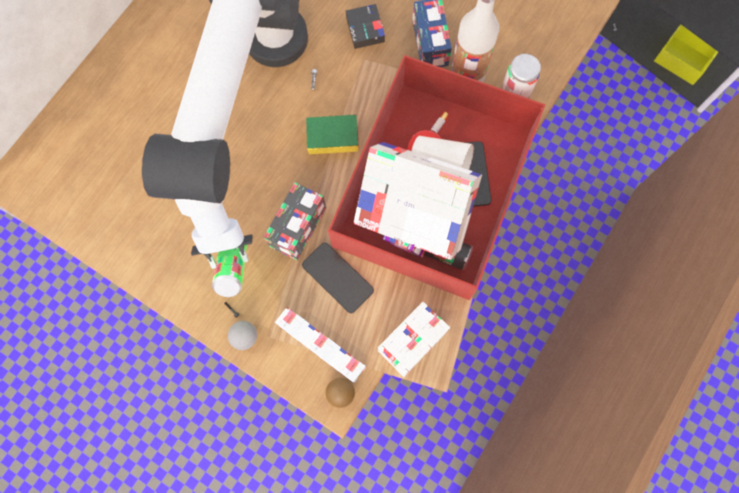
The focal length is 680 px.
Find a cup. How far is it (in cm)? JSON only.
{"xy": [445, 151], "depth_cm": 129.2}
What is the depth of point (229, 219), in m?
1.245
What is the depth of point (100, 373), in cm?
210.6
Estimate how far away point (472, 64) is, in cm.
137.7
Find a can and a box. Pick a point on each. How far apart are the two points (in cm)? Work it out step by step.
Can: pixel (229, 273), depth ≈ 123.2 cm
Box: pixel (416, 199), depth ≈ 123.1 cm
Gap in the image plane ≈ 36.7 cm
Depth gap = 123.2 − 123.1 = 0.1 cm
Total distance = √(gap in the image plane² + depth gap²) = √(36.7² + 0.1²) = 36.7 cm
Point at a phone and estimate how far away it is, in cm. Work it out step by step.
Location: (338, 277)
Opposite edges: (312, 252), (362, 302)
Span in the image = √((362 − 312)² + (302 − 252)²) = 71 px
Physical span ≈ 14.6 cm
Depth = focal length × physical span / span in the image = 680 × 14.6 / 71 = 139.8 cm
